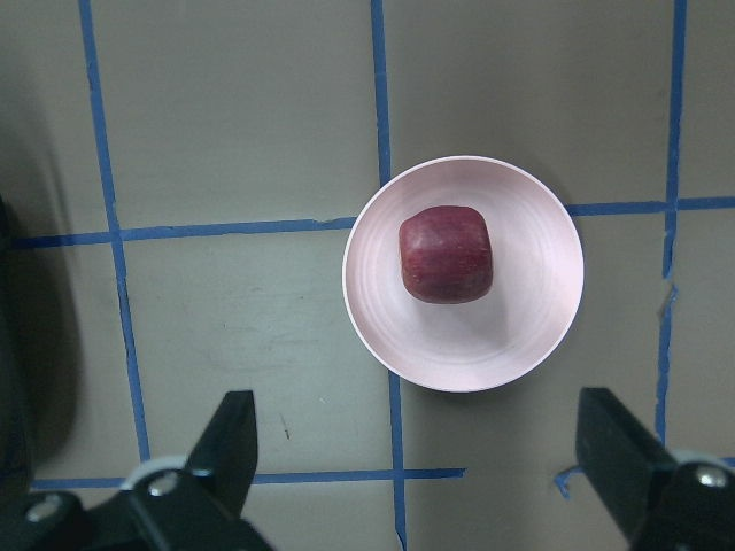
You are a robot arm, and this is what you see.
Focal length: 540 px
Point <501, 328> has a depth from the camera of 46.7 cm.
The depth of point <589, 313> is 47.1 cm.
From the lens, point <642, 348> is about 47.6 cm away.
The camera is separated from point <74, 121> by 45.3 cm.
Seen from the camera, point <604, 164> lies at a depth of 44.8 cm.
